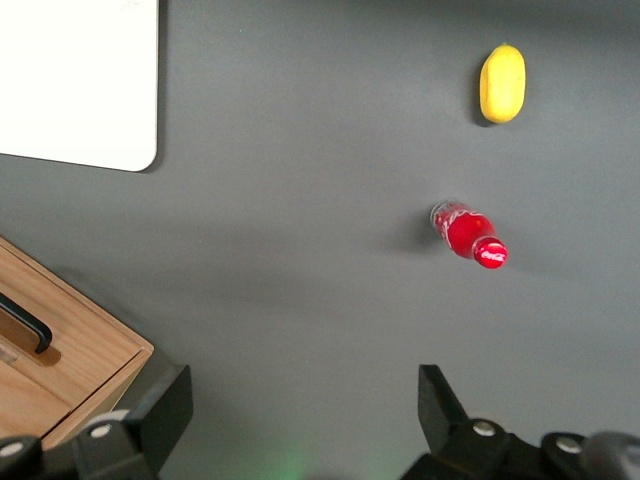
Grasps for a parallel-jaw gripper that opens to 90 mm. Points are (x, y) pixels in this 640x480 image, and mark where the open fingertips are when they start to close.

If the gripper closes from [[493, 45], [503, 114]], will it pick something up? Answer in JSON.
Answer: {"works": false, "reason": "finger_hits_object"}

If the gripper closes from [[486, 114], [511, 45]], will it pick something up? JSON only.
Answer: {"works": false, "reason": "finger_hits_object"}

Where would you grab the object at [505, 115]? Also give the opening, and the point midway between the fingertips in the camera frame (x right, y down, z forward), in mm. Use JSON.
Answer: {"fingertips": [[465, 82], [530, 93]], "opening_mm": 81, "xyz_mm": [210, -185, 464]}

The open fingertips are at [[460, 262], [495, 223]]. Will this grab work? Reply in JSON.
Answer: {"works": true}

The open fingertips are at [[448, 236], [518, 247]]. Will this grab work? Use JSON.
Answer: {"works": true}

